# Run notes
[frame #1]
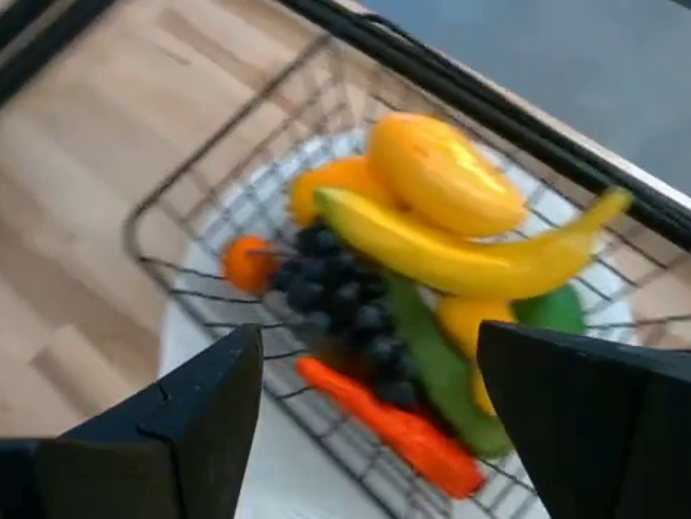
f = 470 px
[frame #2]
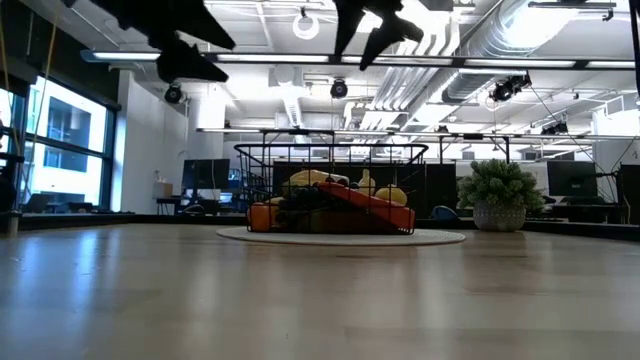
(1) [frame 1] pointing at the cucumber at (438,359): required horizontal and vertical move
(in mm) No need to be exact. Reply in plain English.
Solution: 64 mm to the right and 122 mm down to line up with the cucumber at (438,359).
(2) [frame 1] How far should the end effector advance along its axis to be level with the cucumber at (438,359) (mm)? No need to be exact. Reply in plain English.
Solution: 184 mm in the pointing direction.
